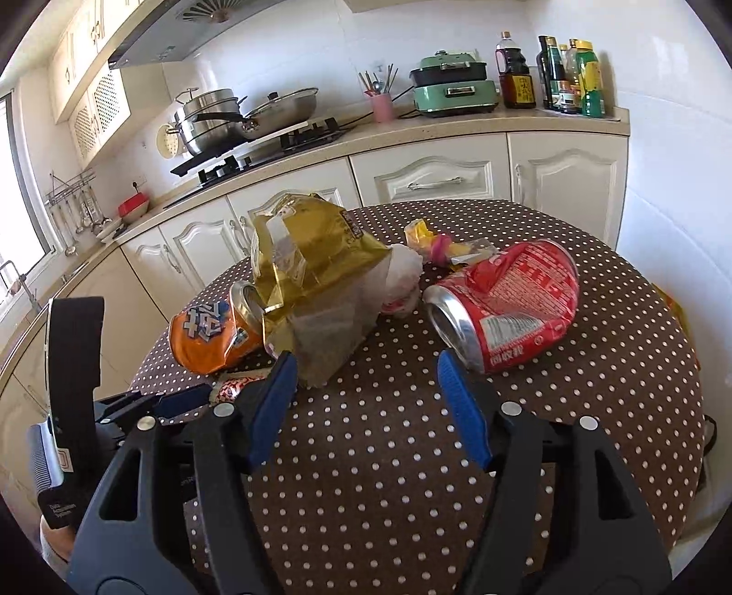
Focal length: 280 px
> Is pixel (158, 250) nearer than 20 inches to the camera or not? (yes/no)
No
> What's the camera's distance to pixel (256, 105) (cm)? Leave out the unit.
106.4
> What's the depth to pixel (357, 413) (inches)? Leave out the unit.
6.6
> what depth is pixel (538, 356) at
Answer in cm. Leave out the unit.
15.9
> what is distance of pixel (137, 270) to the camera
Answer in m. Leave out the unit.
1.057
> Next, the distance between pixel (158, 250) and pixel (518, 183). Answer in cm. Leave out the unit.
131.9
